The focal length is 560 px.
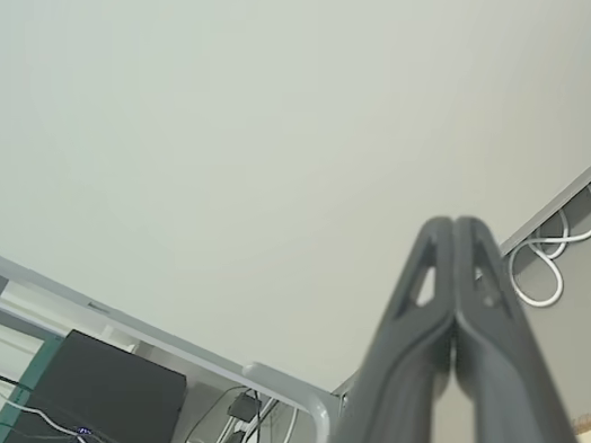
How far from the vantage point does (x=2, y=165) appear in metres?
0.833

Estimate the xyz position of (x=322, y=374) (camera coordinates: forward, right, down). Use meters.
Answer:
(1.029, 0.048, 0.276)

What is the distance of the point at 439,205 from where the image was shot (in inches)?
30.18

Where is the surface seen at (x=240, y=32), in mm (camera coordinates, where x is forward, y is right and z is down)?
(669, -61, -218)

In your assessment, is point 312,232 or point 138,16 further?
point 312,232

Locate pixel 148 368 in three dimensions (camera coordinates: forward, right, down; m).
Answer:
(2.271, -0.520, 0.539)

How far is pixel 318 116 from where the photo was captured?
0.717 m

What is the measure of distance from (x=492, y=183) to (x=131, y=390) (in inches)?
68.69

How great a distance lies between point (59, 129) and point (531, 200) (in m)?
0.625

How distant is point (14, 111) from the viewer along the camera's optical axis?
77.8cm

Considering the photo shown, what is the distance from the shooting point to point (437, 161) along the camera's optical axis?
2.401 feet

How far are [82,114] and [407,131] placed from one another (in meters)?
0.398

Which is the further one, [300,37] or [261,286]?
[261,286]

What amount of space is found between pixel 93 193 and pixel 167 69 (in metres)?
0.223

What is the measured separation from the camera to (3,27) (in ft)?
2.333

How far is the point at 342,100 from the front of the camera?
2.297ft

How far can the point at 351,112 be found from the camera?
70.8cm

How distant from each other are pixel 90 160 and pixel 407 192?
0.412m

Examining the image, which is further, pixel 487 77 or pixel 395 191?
pixel 395 191

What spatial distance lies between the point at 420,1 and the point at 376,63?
91mm

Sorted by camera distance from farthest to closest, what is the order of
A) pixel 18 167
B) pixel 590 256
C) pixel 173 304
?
pixel 173 304 → pixel 18 167 → pixel 590 256

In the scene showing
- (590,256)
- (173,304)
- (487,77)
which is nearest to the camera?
(487,77)

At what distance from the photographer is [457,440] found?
750 mm
